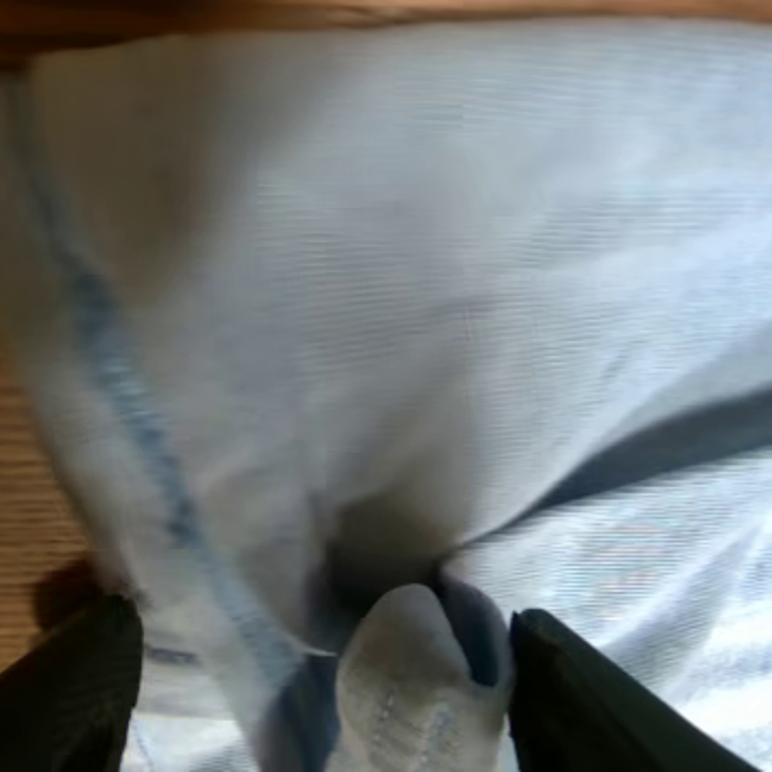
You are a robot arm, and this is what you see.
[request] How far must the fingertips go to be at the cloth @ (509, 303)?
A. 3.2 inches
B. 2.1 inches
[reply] B
